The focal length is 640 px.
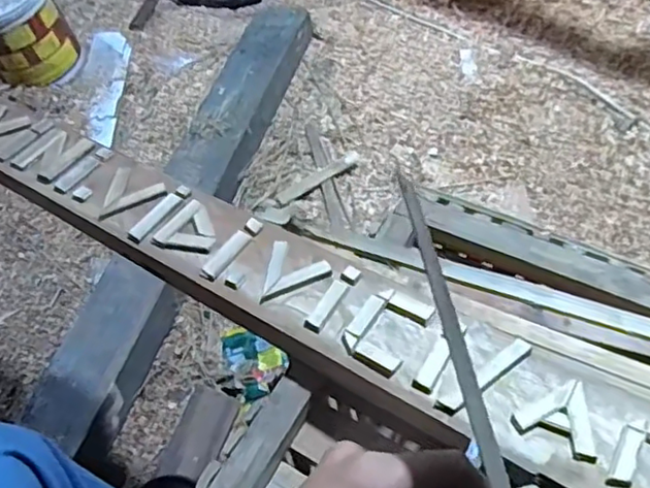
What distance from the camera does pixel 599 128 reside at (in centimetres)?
113.6

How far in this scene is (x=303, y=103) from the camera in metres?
1.203

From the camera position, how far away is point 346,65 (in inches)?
49.38

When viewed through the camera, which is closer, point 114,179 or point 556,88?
point 114,179

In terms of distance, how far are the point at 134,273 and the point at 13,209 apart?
360mm

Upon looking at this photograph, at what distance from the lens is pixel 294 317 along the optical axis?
1.575ft

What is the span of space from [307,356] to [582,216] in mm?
725

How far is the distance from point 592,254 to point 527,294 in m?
0.075

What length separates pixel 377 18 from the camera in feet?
4.438

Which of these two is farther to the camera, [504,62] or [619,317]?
[504,62]

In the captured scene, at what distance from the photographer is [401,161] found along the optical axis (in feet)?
3.657

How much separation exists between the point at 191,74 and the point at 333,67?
0.962 feet

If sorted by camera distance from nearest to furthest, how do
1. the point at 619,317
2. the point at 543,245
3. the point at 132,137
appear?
the point at 619,317
the point at 543,245
the point at 132,137

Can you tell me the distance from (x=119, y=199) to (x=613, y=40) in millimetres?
1000

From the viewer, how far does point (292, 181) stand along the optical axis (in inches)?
43.41

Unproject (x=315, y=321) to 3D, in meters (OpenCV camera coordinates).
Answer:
(-0.008, 0.056, 0.469)

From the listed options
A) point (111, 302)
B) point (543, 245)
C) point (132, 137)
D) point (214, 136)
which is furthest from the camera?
point (132, 137)

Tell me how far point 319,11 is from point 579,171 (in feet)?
2.049

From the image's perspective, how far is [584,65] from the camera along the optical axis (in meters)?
1.201

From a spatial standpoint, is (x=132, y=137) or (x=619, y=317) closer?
(x=619, y=317)

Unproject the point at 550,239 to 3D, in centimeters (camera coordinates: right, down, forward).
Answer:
(18.1, -0.4, 54.8)

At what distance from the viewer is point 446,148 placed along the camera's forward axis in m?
1.135

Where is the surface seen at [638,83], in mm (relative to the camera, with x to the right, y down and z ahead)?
(529, -276, 1164)
